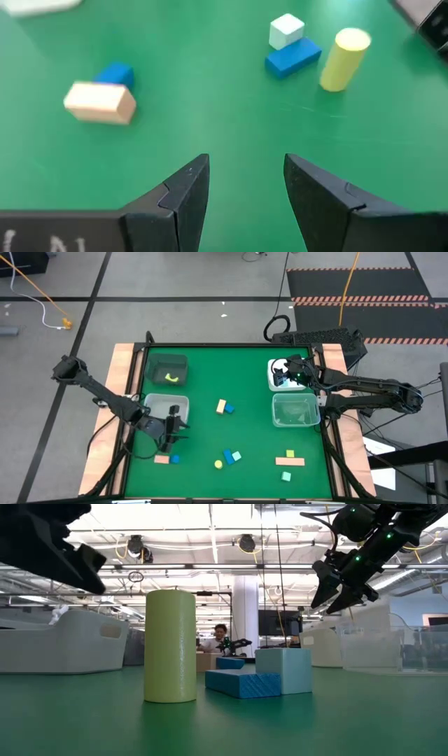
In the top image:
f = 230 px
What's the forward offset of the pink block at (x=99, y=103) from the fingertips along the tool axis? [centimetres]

12.8 cm

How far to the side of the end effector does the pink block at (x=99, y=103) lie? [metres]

0.139 m left

